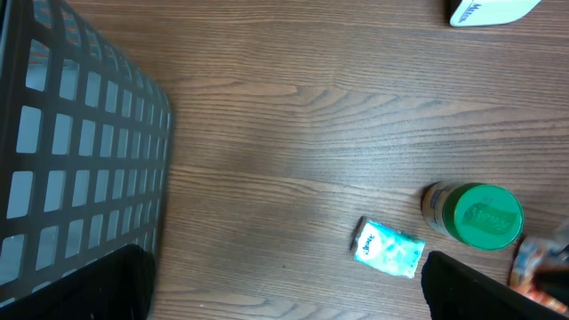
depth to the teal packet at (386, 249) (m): 0.343
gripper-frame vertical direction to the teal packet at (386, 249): down
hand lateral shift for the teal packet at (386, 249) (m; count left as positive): -0.120
